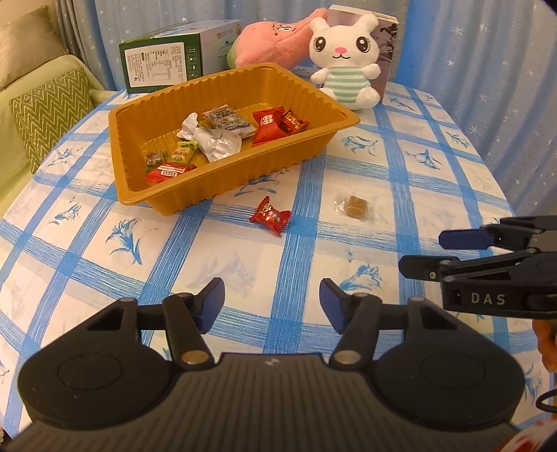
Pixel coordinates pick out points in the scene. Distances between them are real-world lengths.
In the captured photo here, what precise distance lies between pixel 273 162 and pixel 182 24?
577mm

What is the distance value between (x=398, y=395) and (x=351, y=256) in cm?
20.5

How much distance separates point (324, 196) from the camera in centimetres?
29.1

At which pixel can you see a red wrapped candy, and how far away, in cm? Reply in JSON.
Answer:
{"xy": [271, 215], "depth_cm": 24.9}

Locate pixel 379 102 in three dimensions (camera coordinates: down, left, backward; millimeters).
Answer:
(-242, -223, -465)

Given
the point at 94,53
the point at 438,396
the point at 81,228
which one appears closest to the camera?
the point at 438,396

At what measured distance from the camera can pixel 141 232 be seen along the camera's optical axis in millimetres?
252

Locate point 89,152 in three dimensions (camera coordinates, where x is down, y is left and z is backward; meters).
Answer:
(-0.111, 0.300, -0.341)

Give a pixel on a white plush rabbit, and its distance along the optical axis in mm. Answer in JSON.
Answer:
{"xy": [344, 59], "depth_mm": 359}

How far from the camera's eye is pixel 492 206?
29.1 cm

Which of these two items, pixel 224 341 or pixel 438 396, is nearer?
pixel 438 396

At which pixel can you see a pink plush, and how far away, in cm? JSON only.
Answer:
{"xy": [275, 38], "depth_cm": 43.7}

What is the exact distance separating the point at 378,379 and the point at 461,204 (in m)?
0.34

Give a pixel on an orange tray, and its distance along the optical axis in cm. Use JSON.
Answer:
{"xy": [350, 118], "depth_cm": 28.0}

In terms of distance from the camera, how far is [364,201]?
27.4 centimetres

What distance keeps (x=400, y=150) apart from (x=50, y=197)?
1.759 feet

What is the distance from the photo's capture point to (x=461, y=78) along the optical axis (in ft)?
1.59

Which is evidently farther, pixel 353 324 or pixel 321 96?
pixel 321 96

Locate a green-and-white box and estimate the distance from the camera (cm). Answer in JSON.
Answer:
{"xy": [174, 55], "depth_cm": 41.0}

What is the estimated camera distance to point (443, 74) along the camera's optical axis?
1.693 feet

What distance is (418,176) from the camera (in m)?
0.32

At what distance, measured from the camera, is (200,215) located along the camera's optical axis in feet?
0.88
